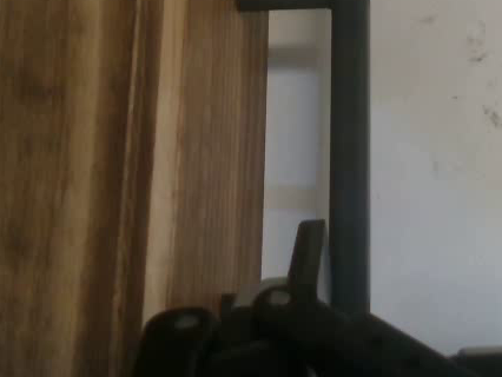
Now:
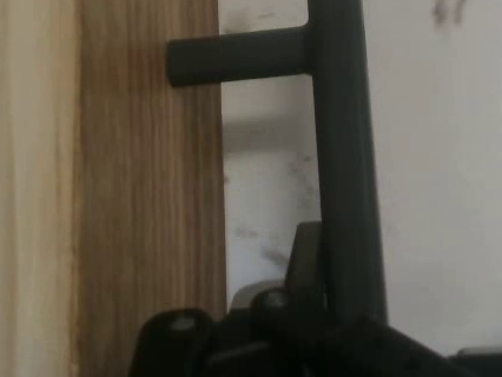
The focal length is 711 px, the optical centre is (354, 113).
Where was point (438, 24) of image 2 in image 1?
out of view
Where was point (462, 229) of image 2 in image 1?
out of view
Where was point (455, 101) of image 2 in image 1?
out of view
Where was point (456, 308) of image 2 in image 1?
out of view
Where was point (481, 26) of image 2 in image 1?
out of view
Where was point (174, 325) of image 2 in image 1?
on the gripper
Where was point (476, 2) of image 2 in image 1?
out of view
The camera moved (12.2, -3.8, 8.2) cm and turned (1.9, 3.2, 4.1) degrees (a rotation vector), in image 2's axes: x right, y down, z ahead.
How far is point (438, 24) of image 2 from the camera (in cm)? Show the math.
In image 1: out of view, so can't triangulate
Depth by eye ≈ 26.6 cm
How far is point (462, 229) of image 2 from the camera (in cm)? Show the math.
In image 1: out of view, so can't triangulate
Depth by eye ≈ 24.8 cm
